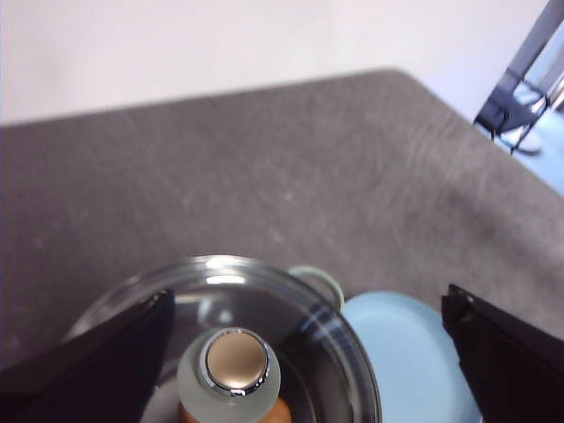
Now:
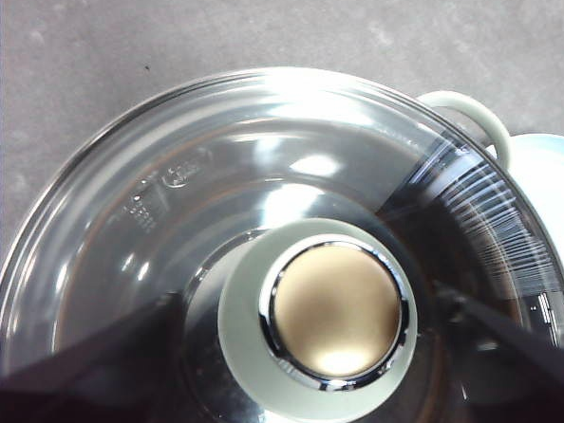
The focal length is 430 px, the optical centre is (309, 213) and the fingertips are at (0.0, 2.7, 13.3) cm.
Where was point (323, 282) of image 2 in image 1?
[229, 348]
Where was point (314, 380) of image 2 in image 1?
[227, 391]
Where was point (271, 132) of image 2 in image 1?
[207, 295]
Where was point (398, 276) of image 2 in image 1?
[266, 347]
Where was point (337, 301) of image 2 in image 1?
[235, 355]
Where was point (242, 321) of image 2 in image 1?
[191, 379]
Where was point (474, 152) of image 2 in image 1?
[324, 302]
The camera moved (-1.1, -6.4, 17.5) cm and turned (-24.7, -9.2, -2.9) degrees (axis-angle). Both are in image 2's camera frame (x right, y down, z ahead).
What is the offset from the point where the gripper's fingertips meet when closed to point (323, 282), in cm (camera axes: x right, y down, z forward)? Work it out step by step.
Same point in image 1: (229, 348)
Lens distortion: small
With the camera's turn undone = (229, 348) rotated by (24.7, 9.2, 2.9) degrees = (300, 155)
Disparity in y = 155 − 282 = -127 px
Pixels from centre = 155 − 213 = -58 px
Depth = (focal length × move down − pixels from centre × move ahead) / disparity = (430 × (-6.4) − (-58) × 17.5) / (-127) = (-2752 − (-1015)) / (-127) = -1737 / (-127) = 13.7 cm
Right of the camera = (x − centre x) × depth / focal length = (323 − 309) × 13.7 / 430 = 0.4 cm
Down from the camera = (y − centre y) × depth / focal length = (282 − 213) × 13.7 / 430 = 2.2 cm
Offset = (right, down, depth) − fingertips = (0.4, 2.2, 13.7) − (0.0, 2.7, 13.3) = (0.4, -0.5, 0.4) cm
If I closed now, would that point be between the fingertips? yes
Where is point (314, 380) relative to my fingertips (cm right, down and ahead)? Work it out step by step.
Same point in image 1: (227, 391)
Lens distortion: small
With the camera's turn undone = (227, 391) rotated by (24.7, 9.2, 2.9) degrees = (298, 193)
Disparity in y = 193 − 380 = -187 px
Pixels from centre = 193 − 213 = -20 px
Depth = (focal length × move down − pixels from centre × move ahead) / disparity = (430 × (-6.4) − (-20) × 17.5) / (-187) = (-2752 − (-350)) / (-187) = -2402 / (-187) = 12.8 cm
Right of the camera = (x − centre x) × depth / focal length = (314 − 309) × 12.8 / 430 = 0.1 cm
Down from the camera = (y − centre y) × depth / focal length = (380 − 213) × 12.8 / 430 = 5.0 cm
Offset = (right, down, depth) − fingertips = (0.1, 5.0, 12.8) − (0.0, 2.7, 13.3) = (0.1, 2.3, -0.5) cm
If I closed now, would that point be between the fingertips? no
